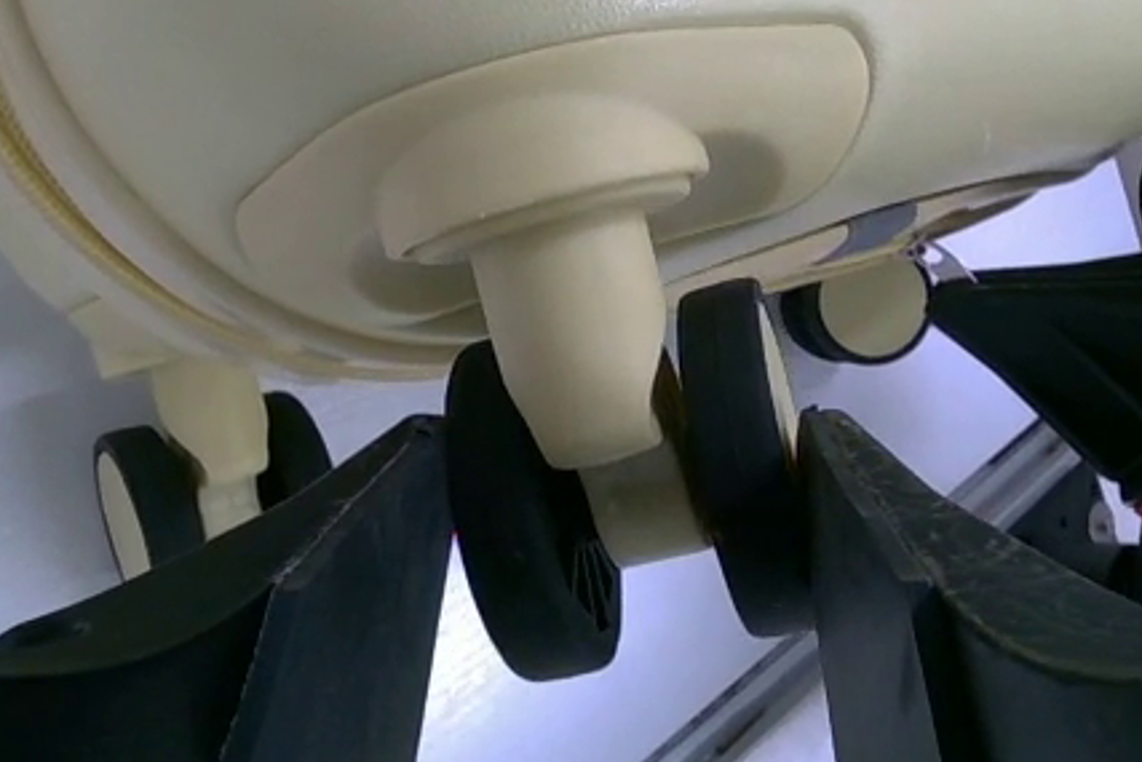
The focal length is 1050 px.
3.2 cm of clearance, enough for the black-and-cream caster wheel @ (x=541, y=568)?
Yes.
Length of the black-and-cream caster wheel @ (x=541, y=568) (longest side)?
I'd say 4.7 cm.
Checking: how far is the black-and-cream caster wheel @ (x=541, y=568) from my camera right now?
The depth is 14.5 cm.
